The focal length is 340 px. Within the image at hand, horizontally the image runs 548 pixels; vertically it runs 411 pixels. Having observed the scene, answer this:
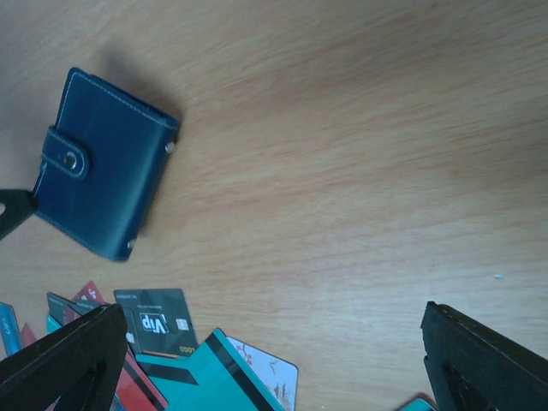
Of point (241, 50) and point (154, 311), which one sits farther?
point (154, 311)

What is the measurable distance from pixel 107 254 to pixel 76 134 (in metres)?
0.078

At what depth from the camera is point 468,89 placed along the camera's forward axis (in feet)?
0.419

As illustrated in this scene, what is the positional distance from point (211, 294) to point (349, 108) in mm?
145

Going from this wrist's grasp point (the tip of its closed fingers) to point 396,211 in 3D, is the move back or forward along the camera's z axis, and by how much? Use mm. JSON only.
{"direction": "forward", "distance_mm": 56}

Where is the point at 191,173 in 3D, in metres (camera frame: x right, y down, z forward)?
(-0.050, -0.018, 0.209)

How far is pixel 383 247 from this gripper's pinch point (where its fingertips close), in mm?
82

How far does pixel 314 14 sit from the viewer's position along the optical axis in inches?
5.93

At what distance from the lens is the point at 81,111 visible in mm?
203

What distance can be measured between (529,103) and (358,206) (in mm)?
75

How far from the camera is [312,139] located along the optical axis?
164 mm

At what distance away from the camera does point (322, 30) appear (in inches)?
5.92

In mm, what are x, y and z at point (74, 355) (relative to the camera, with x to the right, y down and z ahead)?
(-42, 33, 72)

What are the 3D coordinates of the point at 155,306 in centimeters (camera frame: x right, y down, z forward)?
(-8.8, 7.8, 25.5)

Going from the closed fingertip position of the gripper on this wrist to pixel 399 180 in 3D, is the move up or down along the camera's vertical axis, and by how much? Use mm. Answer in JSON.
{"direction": "up", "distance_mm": 44}

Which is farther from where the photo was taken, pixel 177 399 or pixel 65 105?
pixel 177 399

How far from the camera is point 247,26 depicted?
16.8 centimetres

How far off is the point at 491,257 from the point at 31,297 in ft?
1.416

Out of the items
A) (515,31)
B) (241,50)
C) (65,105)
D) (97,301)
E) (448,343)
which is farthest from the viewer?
(97,301)

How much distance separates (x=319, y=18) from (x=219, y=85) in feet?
0.208

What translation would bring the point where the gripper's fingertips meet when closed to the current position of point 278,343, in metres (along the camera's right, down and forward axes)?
(0.004, 0.051, 0.107)

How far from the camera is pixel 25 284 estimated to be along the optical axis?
0.368 meters

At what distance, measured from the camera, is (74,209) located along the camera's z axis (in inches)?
8.60

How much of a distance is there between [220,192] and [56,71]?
0.176 m

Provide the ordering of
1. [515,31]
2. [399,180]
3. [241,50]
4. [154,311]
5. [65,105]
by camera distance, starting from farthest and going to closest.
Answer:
[154,311] → [65,105] → [241,50] → [399,180] → [515,31]

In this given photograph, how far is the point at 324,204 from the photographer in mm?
168

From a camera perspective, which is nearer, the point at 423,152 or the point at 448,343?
the point at 448,343
